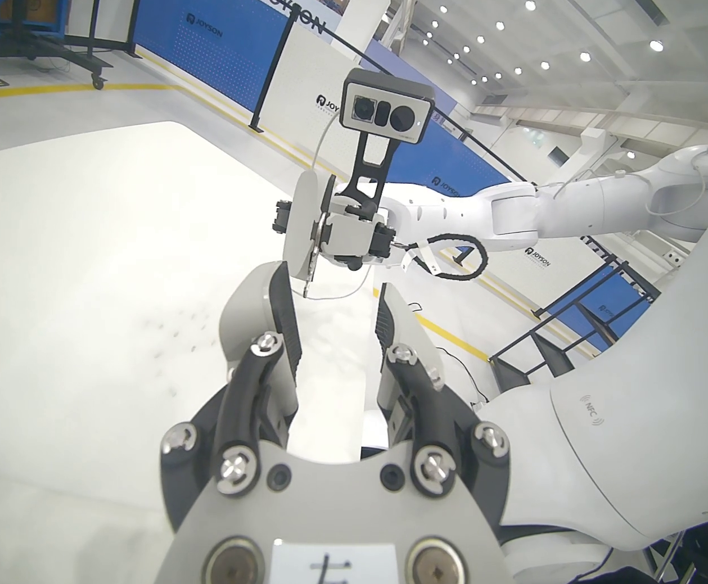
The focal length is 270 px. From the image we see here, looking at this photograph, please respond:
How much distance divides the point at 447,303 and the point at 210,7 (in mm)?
3610

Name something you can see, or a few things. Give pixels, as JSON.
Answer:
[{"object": "thin metal key", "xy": [311, 265]}]

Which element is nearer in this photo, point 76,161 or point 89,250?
point 89,250

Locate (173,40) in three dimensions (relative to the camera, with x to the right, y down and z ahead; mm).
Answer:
(-1800, -2523, 2396)

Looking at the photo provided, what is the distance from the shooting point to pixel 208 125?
2297mm

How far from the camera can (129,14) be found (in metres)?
2.152

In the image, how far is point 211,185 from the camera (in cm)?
50.7

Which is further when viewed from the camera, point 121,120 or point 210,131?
point 210,131

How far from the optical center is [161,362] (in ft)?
0.851

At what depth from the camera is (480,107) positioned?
6.273 m

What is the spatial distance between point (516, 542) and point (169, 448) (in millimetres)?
484

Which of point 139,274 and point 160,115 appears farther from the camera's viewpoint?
point 160,115

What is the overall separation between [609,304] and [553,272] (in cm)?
83.6

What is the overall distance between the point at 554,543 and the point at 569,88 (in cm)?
694.4

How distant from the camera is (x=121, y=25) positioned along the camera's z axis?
2152mm

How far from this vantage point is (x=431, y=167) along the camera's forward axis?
2909mm

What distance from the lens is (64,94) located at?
4.713 feet

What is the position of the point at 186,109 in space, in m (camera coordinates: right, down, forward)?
(-1.505, -1.651, 2.264)
